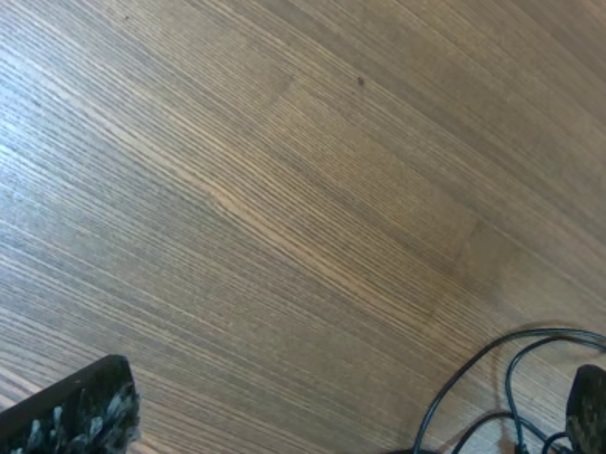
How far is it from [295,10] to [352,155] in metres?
0.104

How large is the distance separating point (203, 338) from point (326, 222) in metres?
0.100

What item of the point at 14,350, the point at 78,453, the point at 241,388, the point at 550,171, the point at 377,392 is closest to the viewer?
the point at 78,453

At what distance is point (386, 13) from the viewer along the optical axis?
1.159 feet

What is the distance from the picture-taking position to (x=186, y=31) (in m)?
0.308

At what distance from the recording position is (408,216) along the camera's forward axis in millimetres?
338

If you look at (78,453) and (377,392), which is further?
(377,392)

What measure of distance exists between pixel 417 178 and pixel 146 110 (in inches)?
7.02

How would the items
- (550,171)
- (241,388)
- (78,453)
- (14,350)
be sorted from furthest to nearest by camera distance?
(550,171)
(241,388)
(14,350)
(78,453)

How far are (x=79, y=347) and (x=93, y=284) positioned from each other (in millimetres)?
32

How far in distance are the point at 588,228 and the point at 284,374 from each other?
271 mm

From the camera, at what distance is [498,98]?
1.229ft

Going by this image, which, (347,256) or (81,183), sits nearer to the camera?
(81,183)

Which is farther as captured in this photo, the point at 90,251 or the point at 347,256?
the point at 347,256

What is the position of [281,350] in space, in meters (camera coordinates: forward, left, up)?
(0.301, 0.012, -0.072)

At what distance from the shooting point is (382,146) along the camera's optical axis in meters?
0.338

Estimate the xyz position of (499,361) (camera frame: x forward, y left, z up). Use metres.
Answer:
(0.345, -0.139, -0.096)

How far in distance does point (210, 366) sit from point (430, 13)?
0.290m

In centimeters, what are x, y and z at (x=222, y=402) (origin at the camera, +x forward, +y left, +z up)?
(28.8, 4.4, -9.7)

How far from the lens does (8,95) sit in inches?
10.84

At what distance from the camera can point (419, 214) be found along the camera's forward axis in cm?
34.0

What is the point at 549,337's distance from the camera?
361mm

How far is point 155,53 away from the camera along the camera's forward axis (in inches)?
11.84
